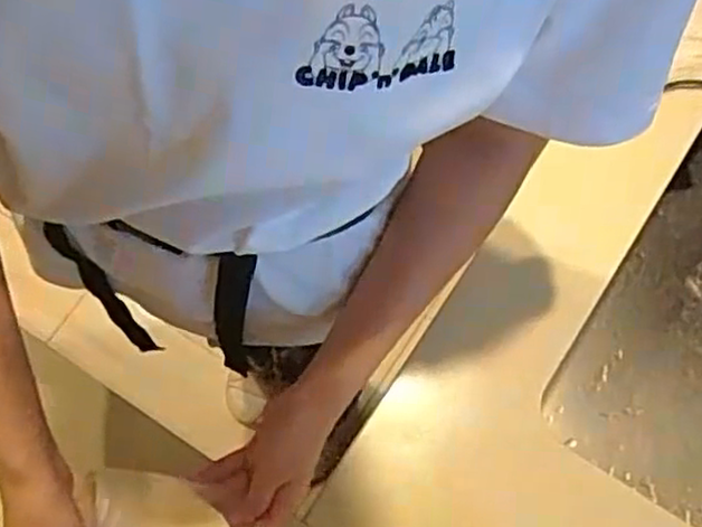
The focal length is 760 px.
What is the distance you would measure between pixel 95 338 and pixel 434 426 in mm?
906

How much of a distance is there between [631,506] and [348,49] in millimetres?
481

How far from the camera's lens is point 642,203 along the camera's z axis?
67.7 centimetres

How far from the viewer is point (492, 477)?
0.627m

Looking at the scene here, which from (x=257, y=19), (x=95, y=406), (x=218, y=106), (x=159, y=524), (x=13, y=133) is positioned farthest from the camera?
(x=95, y=406)

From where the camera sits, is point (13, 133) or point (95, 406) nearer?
point (13, 133)

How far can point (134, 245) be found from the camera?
510 mm

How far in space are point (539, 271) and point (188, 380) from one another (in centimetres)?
89.5

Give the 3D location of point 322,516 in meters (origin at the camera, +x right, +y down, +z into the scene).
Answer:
(-0.024, 0.209, 0.610)

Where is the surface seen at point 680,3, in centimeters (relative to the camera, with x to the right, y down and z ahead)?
(14.2, -11.1, 34.4)

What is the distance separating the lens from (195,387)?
1401 millimetres

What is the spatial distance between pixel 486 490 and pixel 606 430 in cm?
25.0

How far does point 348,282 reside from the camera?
54.1cm

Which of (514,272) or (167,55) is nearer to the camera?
(167,55)

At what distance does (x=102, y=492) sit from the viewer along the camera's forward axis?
1.804 ft

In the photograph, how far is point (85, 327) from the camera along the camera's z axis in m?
1.367

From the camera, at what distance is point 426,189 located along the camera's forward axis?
495mm

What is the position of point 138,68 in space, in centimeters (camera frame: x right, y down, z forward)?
(-8.5, -7.7, 30.6)

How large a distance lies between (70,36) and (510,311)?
1.512 feet

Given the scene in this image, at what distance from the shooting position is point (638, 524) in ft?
1.981

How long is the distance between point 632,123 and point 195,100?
0.798ft

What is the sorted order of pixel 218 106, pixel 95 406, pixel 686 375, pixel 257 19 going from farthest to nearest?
pixel 686 375, pixel 95 406, pixel 218 106, pixel 257 19
